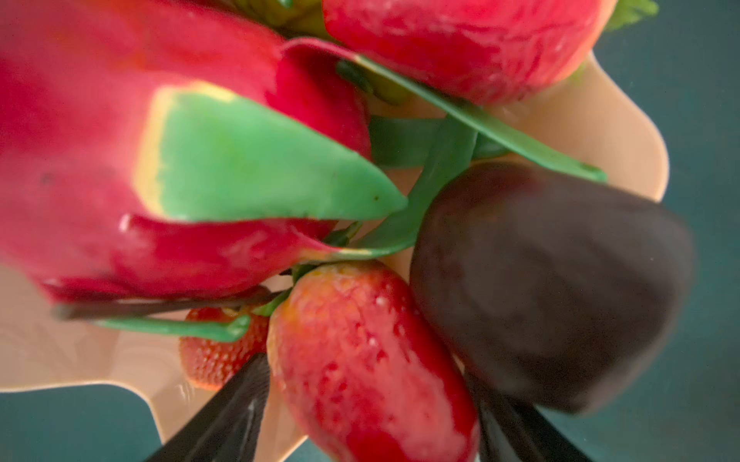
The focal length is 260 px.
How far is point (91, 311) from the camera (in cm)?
6.5
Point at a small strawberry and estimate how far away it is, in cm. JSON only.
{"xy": [212, 360], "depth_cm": 9.4}
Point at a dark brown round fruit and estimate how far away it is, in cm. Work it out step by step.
Location: (553, 280)
Edge pixels: (509, 395), (583, 179)
Size in the image = √((583 − 509)² + (395 − 179)²) = 228 px
True size ≈ 4.9 cm
Depth = focal length × true size / size in the image = 260 × 4.9 / 228 = 5.6 cm
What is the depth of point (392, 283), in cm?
8.6
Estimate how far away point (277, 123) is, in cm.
5.5
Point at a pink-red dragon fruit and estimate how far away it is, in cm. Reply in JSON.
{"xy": [160, 159], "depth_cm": 4.9}
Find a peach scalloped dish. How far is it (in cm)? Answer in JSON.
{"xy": [580, 132], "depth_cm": 8.8}
